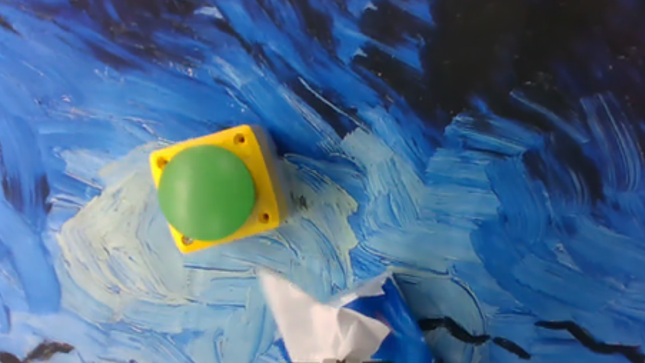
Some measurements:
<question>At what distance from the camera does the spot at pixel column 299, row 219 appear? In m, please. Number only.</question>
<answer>0.475</answer>
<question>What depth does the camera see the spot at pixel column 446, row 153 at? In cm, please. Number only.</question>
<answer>46.1</answer>
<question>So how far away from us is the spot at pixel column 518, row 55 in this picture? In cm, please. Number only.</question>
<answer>45.2</answer>
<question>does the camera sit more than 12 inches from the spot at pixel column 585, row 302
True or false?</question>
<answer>True</answer>
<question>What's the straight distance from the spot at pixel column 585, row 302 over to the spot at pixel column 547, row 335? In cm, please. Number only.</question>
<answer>3.6</answer>
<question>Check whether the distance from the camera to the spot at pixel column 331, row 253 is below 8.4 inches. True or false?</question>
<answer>False</answer>
